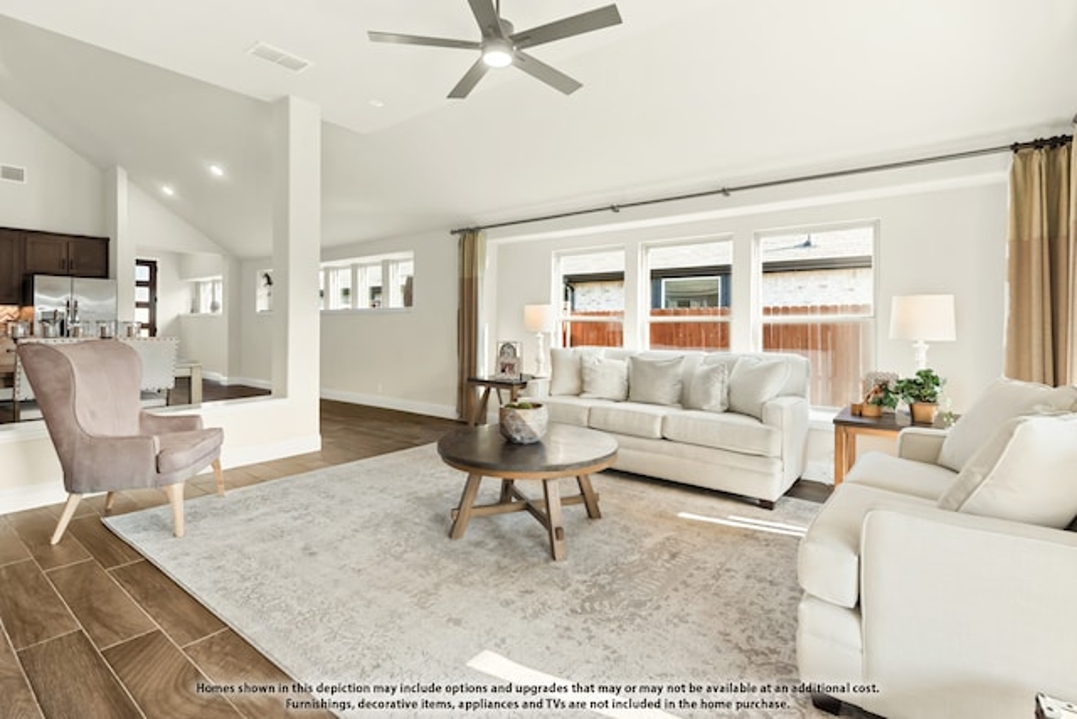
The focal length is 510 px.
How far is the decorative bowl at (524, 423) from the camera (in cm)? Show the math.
Opposite edges: (498, 421), (549, 421)
Actual size ≈ 27.7 cm
Size in pixels = 549 - 498 = 51 px
Depth = focal length × actual size / size in pixels = 510 × 27.7 / 51 = 277.0 cm
